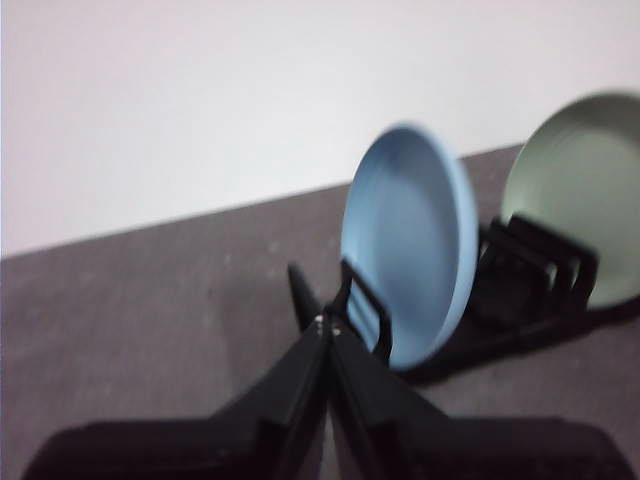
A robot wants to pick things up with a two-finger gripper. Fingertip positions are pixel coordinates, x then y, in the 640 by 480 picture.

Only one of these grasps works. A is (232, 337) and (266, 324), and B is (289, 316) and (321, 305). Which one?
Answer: B

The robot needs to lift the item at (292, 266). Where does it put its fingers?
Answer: [[290, 318], [323, 307]]

